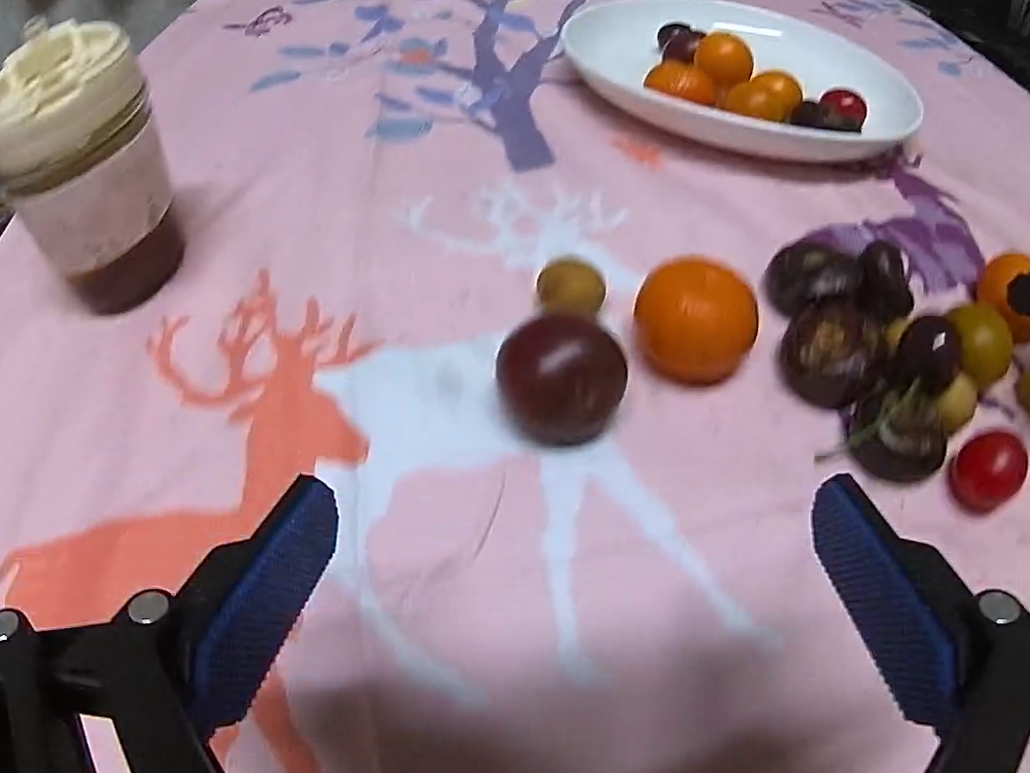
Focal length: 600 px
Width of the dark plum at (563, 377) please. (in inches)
1.6 inches.

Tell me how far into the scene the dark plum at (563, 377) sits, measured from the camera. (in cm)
17.7 centimeters.

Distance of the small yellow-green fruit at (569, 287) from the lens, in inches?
8.8 inches.

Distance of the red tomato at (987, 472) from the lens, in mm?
166 millimeters.

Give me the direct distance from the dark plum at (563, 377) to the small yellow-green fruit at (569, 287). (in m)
0.054 meters.

